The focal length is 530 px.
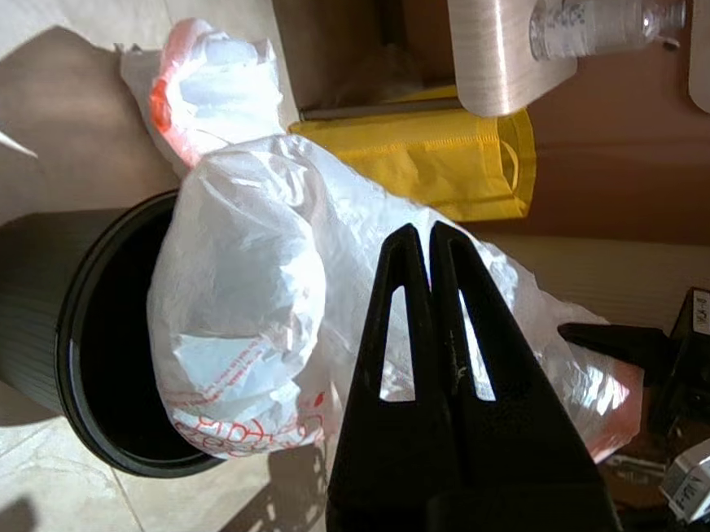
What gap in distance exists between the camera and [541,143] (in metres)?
1.027

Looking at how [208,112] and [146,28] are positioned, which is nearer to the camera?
[208,112]

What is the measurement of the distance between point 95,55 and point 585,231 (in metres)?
0.903

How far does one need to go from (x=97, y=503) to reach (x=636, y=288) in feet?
2.635

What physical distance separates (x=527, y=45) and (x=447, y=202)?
10.20 inches

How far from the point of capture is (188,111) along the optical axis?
0.476 metres

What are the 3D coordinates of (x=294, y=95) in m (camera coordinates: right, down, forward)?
(-0.106, -0.297, 0.924)

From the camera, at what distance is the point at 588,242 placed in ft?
2.876

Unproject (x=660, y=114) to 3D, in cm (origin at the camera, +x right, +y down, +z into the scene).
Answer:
(53.3, -26.6, 89.9)

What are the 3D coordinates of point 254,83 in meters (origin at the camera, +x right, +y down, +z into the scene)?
(-0.097, -0.176, 0.512)

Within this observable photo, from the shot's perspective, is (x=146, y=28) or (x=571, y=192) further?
(x=571, y=192)

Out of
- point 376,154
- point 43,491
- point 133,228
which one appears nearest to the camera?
point 133,228

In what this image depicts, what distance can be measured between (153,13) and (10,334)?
45.7 cm

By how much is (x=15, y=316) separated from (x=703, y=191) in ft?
3.391

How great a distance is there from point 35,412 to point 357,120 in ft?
1.948

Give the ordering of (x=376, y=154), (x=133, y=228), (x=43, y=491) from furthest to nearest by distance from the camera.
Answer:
(x=376, y=154) > (x=43, y=491) > (x=133, y=228)

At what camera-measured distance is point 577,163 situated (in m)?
1.010

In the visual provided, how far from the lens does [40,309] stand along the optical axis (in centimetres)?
42.6

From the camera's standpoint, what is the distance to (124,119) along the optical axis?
0.679m

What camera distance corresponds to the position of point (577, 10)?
67.5 centimetres

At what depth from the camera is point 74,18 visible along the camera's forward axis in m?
0.624

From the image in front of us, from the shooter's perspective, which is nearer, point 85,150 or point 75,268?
point 75,268

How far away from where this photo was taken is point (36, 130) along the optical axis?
0.601 meters
